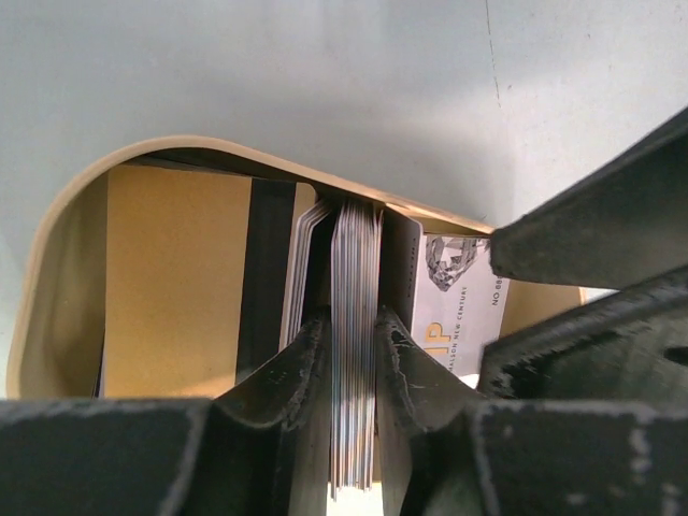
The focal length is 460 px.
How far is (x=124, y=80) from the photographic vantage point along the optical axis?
14.1 centimetres

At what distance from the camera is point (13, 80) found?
13.1 centimetres

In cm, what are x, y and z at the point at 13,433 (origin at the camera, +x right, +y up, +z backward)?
(-2.3, -1.2, -3.3)

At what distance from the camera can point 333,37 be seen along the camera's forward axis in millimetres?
160

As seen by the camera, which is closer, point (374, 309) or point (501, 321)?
point (374, 309)

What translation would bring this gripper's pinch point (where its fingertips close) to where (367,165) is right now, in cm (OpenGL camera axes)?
(0.5, 5.4, -2.8)

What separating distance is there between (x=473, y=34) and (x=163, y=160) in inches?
5.09

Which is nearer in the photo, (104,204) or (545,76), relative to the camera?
(104,204)

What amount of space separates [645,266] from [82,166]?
0.547 ft

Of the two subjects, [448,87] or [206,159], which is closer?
[206,159]

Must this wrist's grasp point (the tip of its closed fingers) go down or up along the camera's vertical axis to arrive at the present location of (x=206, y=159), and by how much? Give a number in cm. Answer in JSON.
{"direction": "up", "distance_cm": 4.4}

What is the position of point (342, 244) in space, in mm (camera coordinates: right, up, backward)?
(0, 4, -129)

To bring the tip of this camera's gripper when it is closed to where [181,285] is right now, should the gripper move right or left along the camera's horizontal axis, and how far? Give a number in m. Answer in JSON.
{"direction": "left", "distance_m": 0.048}

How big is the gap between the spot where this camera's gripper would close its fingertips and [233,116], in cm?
7.7

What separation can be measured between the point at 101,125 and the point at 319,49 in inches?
2.93

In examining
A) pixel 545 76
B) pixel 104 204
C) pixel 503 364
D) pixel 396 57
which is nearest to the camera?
pixel 503 364

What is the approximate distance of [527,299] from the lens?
0.197 m

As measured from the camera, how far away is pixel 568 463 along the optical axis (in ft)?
0.098

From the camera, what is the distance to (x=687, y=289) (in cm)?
7.2

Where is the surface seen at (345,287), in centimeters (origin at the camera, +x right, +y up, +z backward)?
(0.1, -0.8, -12.9)

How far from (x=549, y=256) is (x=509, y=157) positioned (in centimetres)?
8.4

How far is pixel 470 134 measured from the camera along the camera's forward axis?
19.1 cm

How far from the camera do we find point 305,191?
12.9 centimetres

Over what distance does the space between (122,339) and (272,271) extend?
0.044 meters

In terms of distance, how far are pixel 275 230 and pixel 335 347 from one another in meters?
0.037

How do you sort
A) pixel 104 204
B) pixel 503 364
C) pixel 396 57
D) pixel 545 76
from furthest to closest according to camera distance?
1. pixel 545 76
2. pixel 396 57
3. pixel 104 204
4. pixel 503 364

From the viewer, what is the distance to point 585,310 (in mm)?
84
